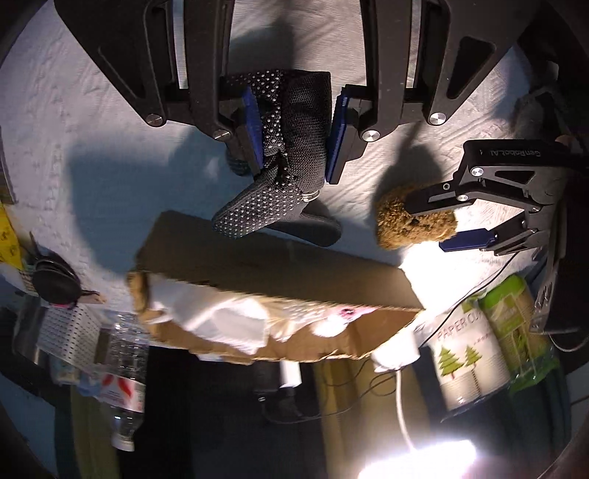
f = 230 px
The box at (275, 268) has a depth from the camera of 16 cm.
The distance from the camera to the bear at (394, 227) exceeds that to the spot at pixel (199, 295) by 4 cm.
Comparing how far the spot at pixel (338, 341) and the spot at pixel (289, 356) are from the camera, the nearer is the spot at pixel (289, 356).
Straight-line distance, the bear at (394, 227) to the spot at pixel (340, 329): 14 cm.
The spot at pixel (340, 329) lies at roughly 25 cm from the camera.
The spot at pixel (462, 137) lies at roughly 14 cm from the camera.
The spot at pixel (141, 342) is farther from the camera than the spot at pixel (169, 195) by 11 cm.
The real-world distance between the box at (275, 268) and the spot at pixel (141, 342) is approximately 28 cm.
